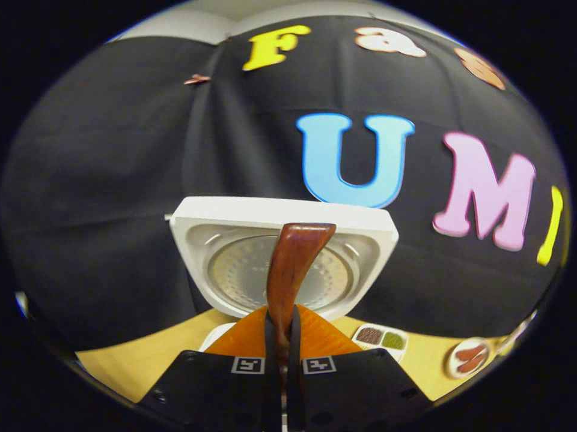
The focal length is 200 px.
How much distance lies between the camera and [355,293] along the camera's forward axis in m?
0.216

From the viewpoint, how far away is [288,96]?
47.2cm

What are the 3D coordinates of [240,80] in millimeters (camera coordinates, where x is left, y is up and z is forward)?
(164, 547, 499)

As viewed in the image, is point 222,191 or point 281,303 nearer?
point 281,303

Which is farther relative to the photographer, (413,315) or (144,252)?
(144,252)

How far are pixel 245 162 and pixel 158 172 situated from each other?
1.240ft

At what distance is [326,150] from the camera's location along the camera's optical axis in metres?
0.489

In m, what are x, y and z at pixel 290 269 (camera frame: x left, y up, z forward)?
(-0.001, -0.034, 0.103)

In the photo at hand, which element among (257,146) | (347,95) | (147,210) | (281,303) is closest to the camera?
(281,303)

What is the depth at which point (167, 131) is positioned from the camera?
0.568 meters

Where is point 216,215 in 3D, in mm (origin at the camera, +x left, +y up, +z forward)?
(64, 1, 164)

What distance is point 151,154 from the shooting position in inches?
23.67

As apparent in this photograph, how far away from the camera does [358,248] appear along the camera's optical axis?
0.601 feet

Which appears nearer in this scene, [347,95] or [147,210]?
[347,95]

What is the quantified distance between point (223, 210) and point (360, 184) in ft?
1.346

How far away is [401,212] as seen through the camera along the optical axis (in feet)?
1.474

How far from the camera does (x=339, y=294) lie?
0.738 feet

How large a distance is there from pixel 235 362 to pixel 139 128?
94.0 centimetres

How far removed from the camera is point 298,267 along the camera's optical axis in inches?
4.05

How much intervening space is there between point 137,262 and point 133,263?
0.023 metres

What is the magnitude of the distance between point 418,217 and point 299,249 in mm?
470

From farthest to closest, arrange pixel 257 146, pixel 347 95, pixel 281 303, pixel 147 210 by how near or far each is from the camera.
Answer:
pixel 147 210
pixel 257 146
pixel 347 95
pixel 281 303

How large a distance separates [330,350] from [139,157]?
2.921ft
